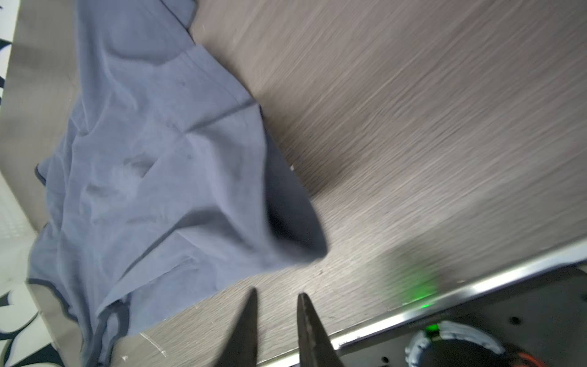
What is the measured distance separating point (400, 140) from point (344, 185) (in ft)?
0.186

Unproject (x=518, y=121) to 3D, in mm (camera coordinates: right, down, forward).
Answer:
(151, -38, 133)

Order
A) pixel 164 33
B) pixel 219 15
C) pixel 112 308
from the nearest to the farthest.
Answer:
pixel 219 15 → pixel 164 33 → pixel 112 308

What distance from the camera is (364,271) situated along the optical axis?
194 millimetres

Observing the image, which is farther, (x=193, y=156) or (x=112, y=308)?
(x=112, y=308)

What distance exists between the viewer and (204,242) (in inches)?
9.17

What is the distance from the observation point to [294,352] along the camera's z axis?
0.804 ft

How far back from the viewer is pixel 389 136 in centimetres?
16.6

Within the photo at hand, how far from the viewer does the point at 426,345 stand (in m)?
0.165

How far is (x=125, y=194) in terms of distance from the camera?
300mm

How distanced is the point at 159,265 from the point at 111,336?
0.232 m

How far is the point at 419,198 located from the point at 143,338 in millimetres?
525

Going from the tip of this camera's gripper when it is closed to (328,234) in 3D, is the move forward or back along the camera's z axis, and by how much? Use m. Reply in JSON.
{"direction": "forward", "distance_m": 0.107}

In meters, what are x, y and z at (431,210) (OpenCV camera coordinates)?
(0.115, 0.020, 0.163)

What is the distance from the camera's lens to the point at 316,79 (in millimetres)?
180

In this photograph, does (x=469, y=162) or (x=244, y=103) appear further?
(x=244, y=103)

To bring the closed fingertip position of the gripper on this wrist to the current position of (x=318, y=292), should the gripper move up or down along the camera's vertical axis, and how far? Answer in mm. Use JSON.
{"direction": "down", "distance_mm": 57}

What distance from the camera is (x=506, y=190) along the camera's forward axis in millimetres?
142

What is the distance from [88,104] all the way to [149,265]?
9.41 inches

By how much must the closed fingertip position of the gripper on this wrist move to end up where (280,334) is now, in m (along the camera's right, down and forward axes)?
(-0.008, 0.122, 0.158)

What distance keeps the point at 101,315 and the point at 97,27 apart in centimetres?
43.5

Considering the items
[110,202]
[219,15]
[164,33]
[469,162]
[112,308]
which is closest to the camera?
[469,162]

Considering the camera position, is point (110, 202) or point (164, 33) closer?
point (164, 33)

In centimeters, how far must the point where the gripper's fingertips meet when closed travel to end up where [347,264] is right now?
12.2

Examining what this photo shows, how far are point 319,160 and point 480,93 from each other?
12.0cm

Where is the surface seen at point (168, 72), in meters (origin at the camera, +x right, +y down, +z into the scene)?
(-0.137, -0.121, 0.239)

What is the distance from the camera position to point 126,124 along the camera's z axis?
0.945 ft
